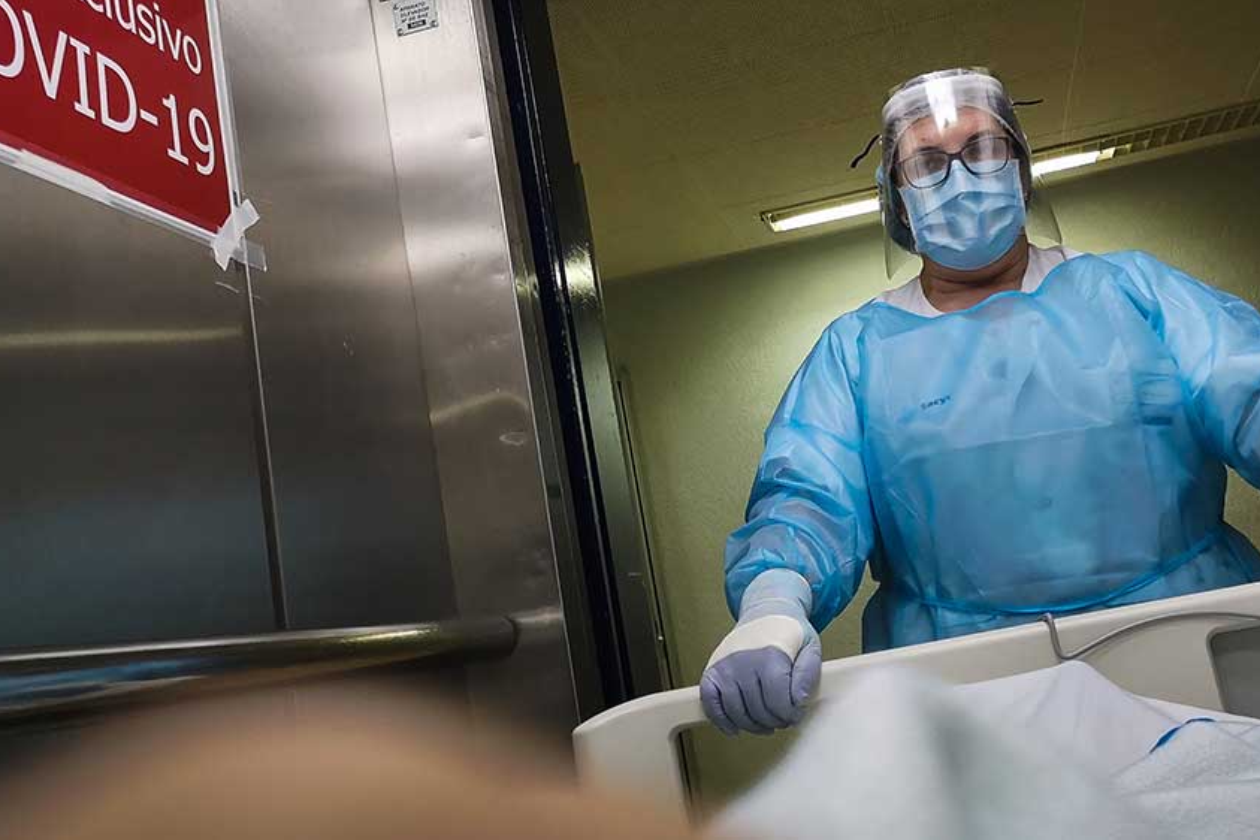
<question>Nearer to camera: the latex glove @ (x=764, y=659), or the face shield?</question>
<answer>the latex glove</answer>
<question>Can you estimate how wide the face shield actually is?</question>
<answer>roughly 0.27 meters</answer>
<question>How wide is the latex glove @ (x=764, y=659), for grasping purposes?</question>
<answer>roughly 0.09 meters</answer>
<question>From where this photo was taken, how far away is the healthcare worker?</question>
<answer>roughly 1.86 meters</answer>
